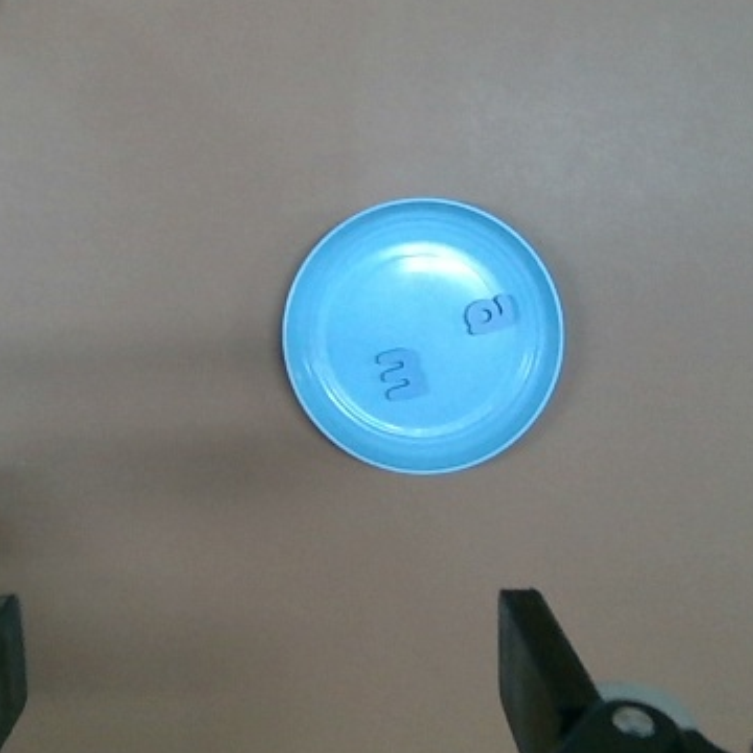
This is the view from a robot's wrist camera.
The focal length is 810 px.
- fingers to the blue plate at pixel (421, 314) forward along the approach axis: 42.8cm
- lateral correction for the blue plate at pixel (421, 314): Right
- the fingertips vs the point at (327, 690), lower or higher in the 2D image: Higher
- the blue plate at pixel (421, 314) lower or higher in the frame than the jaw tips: Higher
